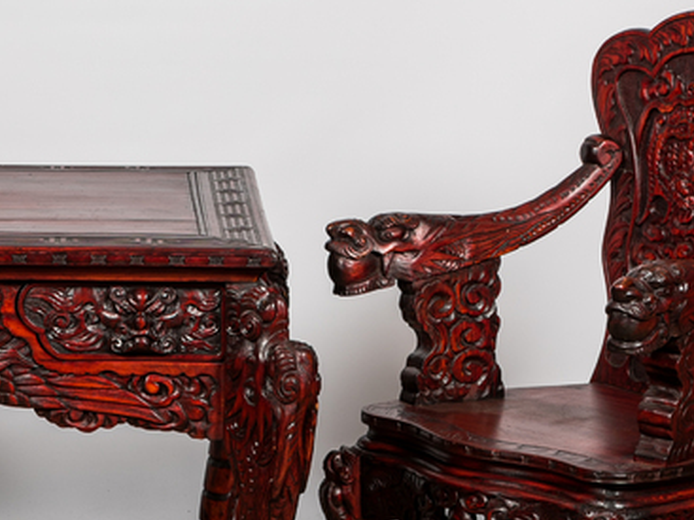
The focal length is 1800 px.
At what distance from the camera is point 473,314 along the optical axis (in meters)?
3.07

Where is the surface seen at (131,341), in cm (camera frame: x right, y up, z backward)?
(-31, -12, -255)

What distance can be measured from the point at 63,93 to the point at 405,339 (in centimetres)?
93

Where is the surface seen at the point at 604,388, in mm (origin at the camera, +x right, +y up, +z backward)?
(449, -226, -3256)

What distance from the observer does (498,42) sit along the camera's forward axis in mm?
3955

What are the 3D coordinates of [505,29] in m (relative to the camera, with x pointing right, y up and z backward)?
(0.34, 0.50, -3.95)

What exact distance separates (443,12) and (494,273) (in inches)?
39.5

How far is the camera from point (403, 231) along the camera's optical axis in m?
2.96

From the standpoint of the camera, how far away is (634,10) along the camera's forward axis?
13.1 ft

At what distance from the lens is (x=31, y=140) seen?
3847 millimetres

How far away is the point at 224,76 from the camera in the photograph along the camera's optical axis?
388 cm

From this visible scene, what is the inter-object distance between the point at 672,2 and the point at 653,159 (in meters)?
0.98

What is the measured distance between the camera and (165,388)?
2566mm

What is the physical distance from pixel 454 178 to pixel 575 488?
1363 millimetres

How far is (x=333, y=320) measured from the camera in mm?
4017

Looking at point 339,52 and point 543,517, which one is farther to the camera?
point 339,52

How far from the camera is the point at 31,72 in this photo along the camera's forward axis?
383 cm

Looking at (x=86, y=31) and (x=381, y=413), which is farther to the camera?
(x=86, y=31)

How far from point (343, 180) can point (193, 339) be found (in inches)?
56.8

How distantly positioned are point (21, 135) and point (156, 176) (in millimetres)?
840

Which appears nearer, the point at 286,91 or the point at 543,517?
the point at 543,517
